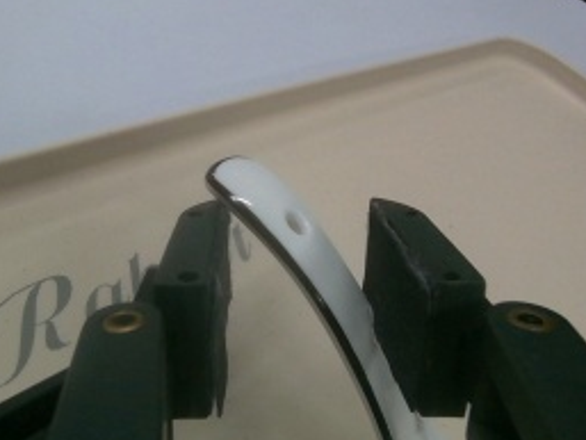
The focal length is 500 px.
- camera range to pixel (571, 51): 37.7 centimetres.
- pixel (505, 247) depth estimate: 20.2 centimetres.
- distance from pixel (74, 103) to pixel (324, 338): 12.1 centimetres.
- distance camera to pixel (324, 338): 14.7 centimetres.
- camera proximity pixel (573, 233) vs pixel (74, 103): Pixel (74, 103).
